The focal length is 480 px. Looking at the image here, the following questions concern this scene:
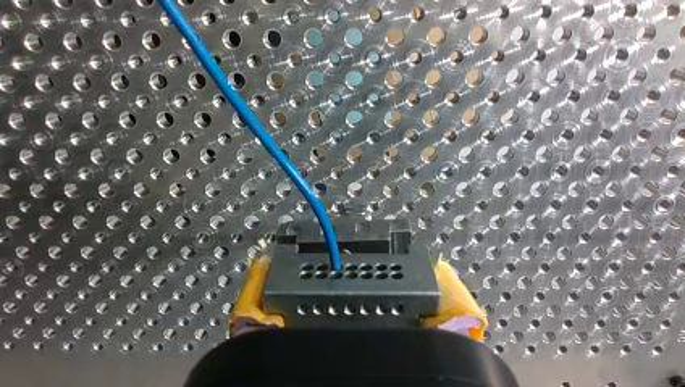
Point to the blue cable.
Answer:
(257, 134)

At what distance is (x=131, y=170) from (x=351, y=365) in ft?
0.76

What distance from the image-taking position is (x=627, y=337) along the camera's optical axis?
306mm

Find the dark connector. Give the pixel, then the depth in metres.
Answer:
(353, 279), 0.117 metres

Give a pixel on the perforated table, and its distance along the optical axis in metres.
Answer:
(524, 162), 0.262 metres

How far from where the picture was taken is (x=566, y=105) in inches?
9.84

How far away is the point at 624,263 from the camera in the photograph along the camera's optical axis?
285 millimetres

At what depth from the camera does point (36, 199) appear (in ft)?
0.92

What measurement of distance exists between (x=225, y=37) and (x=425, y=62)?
0.10m

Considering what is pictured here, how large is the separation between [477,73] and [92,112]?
0.20 metres

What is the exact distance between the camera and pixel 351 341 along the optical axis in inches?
3.28

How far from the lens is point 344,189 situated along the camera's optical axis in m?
0.27

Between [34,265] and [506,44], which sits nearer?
[506,44]

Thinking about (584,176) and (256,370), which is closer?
(256,370)

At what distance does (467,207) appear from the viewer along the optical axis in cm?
27.4

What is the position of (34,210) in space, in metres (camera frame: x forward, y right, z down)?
(0.284, -0.180, 0.002)

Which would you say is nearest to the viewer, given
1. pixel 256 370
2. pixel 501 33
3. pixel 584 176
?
pixel 256 370

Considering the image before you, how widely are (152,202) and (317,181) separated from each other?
96 mm

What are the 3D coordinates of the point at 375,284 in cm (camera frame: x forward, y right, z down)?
(11.5, 0.7, 1.8)

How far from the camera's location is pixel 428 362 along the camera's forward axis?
0.08 metres
